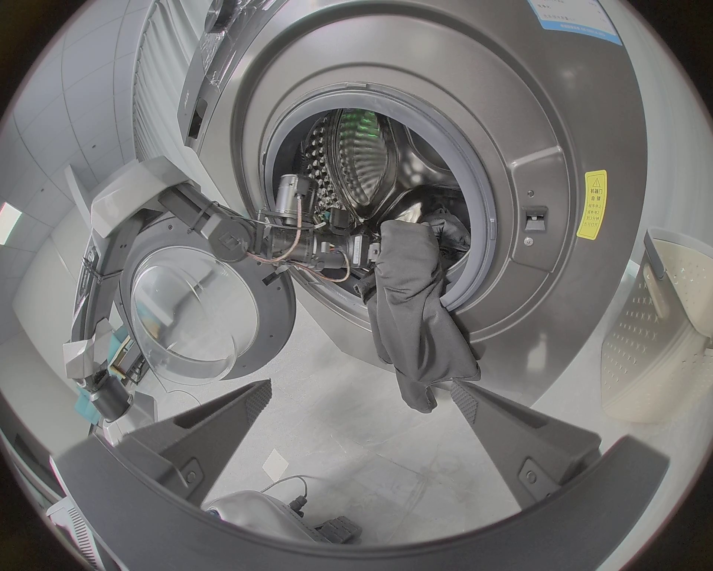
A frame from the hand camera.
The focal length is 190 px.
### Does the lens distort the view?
Yes, the image has strong fisheye curvature with dark corners.

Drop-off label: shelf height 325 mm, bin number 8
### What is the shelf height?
The shelf height is 325 mm.

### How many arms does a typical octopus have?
A typical octopus has eight arms.

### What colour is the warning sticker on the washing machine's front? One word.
Yellow

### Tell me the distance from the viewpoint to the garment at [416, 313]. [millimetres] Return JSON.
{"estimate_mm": 263}

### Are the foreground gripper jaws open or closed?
The foreground gripper jaws are wide open.

